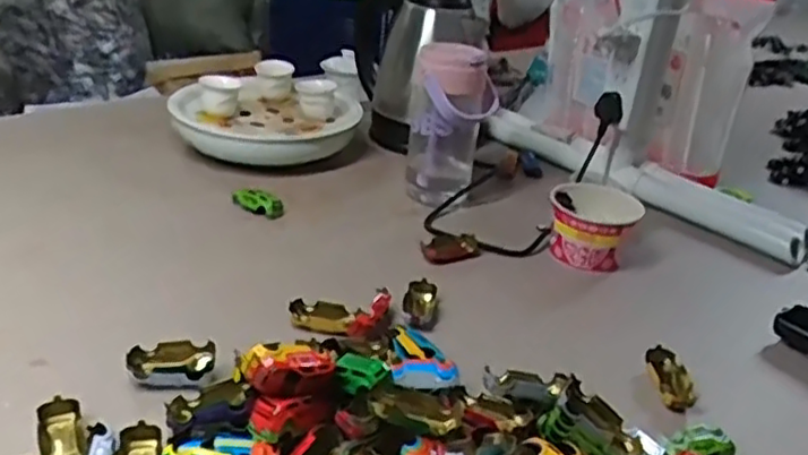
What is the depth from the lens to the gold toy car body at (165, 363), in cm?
59.4
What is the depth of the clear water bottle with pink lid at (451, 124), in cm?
90.2
